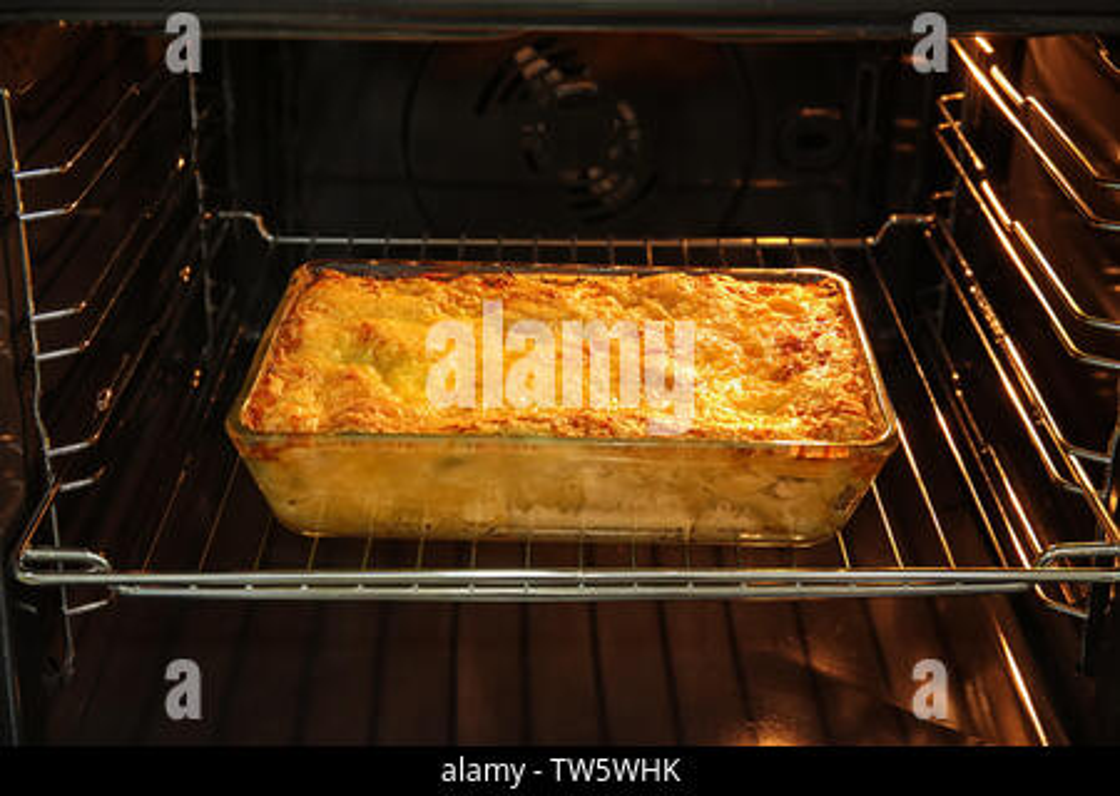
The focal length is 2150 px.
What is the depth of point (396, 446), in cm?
101.6
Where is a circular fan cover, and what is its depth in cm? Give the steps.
Location: (578, 135)
Endpoints: (404, 143), (750, 133)
Apparent size = √((750 - 404)² + (143 - 133)²) = 346 px
True size ≈ 19.3 cm
Depth = focal length · true size / apparent size = 2150 · 19.3 / 346 = 119.9 cm
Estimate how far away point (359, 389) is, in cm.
105.8
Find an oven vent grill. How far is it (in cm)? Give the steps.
Location: (571, 128)
Endpoints: (511, 55), (635, 202)
Apparent size = √((635 - 511)² + (202 - 55)²) = 192 px
True size ≈ 10.7 cm
Depth = focal length · true size / apparent size = 2150 · 10.7 / 192 = 119.8 cm
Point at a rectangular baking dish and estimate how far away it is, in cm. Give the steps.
Location: (561, 466)
Endpoints: (242, 456), (874, 471)
Apparent size = √((874 - 242)² + (471 - 456)²) = 632 px
True size ≈ 30.5 cm
Depth = focal length · true size / apparent size = 2150 · 30.5 / 632 = 103.8 cm
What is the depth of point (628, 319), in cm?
112.9
